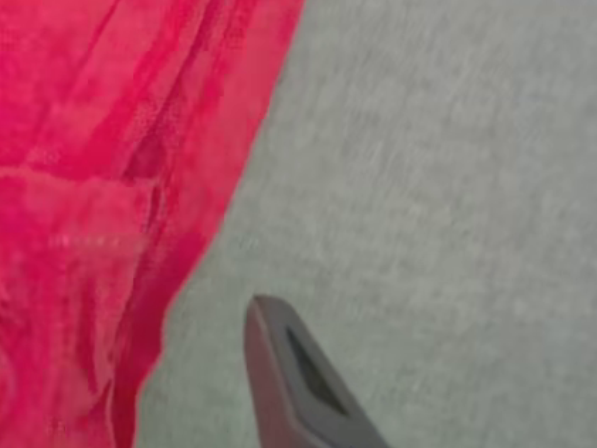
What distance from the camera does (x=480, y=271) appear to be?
0.188 m

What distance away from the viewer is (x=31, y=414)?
0.145m

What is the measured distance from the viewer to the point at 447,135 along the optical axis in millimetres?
195

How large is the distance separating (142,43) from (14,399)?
9.2 centimetres

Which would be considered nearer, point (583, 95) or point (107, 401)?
point (107, 401)

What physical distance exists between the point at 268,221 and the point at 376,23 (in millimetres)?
62

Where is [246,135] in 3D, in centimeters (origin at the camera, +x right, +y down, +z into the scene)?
(-1.3, -2.2, 17.9)

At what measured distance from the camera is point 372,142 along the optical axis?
18.8cm

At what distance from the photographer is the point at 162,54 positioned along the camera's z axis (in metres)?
0.172

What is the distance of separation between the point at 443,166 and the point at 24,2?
11.3cm

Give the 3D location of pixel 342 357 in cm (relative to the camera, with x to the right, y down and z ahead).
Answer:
(1.0, 3.1, 17.4)

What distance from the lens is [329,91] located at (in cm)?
18.8

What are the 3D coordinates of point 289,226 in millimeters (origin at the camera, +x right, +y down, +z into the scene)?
(-2, 0, 177)

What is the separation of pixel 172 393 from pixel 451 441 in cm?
6.6

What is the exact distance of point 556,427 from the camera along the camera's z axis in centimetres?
18.7

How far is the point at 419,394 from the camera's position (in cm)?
17.8

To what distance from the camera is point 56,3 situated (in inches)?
6.80

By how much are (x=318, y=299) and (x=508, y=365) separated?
4.7 centimetres
